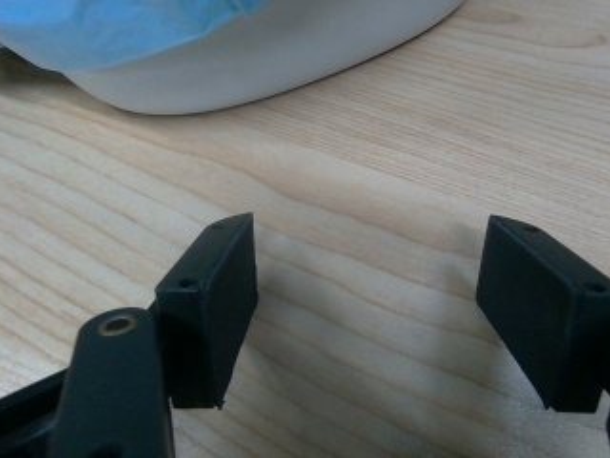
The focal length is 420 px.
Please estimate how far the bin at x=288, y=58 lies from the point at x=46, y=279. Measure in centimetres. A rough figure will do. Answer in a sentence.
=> The distance of the bin at x=288, y=58 from the point at x=46, y=279 is about 9 cm.
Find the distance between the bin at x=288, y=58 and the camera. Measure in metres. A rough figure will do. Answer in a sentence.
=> The bin at x=288, y=58 sits 0.12 m from the camera.
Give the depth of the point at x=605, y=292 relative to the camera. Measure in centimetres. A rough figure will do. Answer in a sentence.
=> The point at x=605, y=292 lies at roughly 6 cm from the camera.
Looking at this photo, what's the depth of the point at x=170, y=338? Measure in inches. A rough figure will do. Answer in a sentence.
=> Relative to the camera, the point at x=170, y=338 sits at a depth of 3 in.
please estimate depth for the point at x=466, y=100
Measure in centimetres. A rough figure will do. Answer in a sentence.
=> Relative to the camera, the point at x=466, y=100 sits at a depth of 14 cm.
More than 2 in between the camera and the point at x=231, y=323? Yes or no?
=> Yes.
